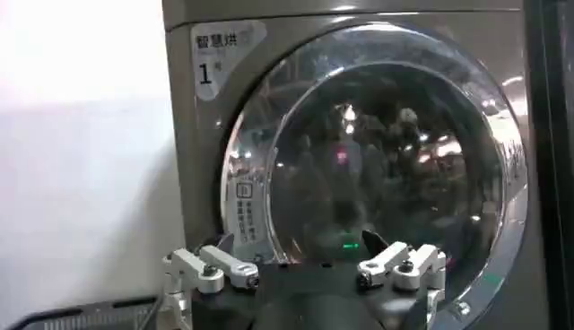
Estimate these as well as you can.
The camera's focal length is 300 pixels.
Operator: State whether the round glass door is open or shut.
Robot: Shut
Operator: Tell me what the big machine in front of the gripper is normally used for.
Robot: It is normally used for drying laundry.
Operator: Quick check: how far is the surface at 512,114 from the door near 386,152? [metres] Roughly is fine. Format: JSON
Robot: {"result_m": 0.24}
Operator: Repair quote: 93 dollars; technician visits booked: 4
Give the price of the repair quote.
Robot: The repair quote is 93 dollars.
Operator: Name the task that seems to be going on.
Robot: Possibly approaching the dryer to open it
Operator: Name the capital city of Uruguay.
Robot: Montevideo
